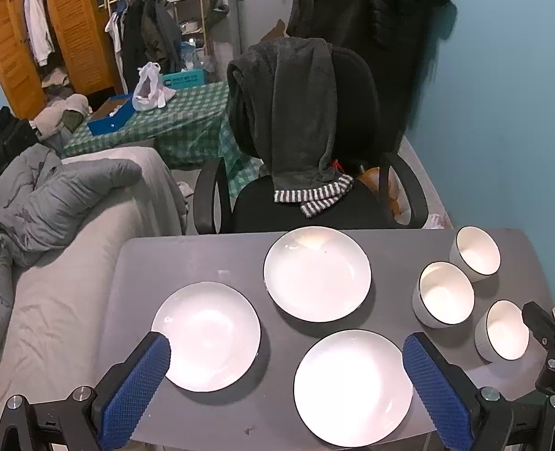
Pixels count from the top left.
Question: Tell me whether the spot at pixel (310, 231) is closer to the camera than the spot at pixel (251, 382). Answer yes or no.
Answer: no

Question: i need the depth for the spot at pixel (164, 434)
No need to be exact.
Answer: Roughly 29 centimeters from the viewpoint.

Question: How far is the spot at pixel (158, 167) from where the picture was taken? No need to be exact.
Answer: It's 113 centimeters away.

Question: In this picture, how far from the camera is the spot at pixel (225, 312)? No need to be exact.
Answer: Close to 40 centimeters.

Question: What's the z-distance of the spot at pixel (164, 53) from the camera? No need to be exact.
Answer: I'd estimate 155 centimeters.

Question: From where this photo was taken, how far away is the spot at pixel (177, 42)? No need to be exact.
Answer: The spot at pixel (177, 42) sits about 157 centimeters away.

